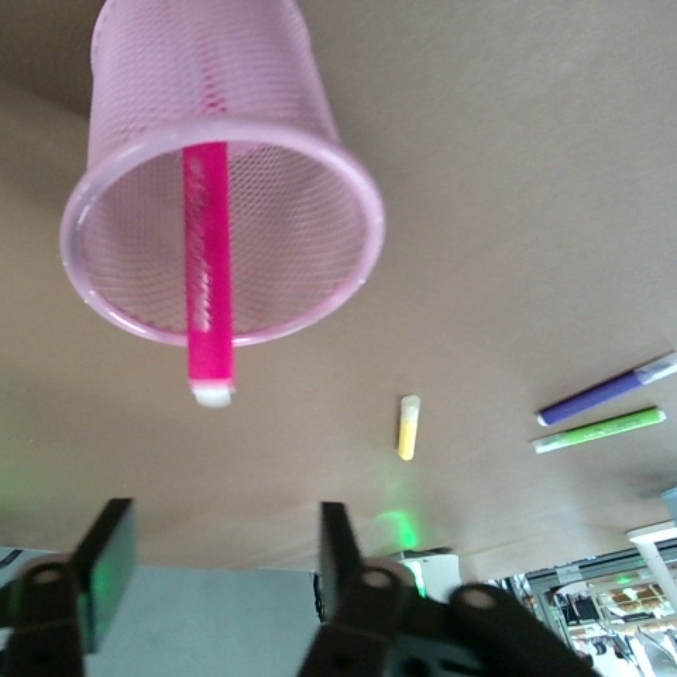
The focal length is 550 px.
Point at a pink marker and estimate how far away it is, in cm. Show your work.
Pixel: (208, 232)
Edges: (187, 275), (230, 274)
Size in the image = sqrt((230 - 187)**2 + (275 - 274)**2) = 43 px
True size ~ 1.3 cm
Depth = focal length * true size / size in the image = 550 * 1.3 / 43 = 16.6 cm
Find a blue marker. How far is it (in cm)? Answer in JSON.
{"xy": [672, 363], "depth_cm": 46.9}
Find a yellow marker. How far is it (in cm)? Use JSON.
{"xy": [412, 402], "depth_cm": 47.4}
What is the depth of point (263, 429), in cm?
49.2
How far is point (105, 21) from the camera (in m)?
0.176
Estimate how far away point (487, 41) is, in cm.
20.9
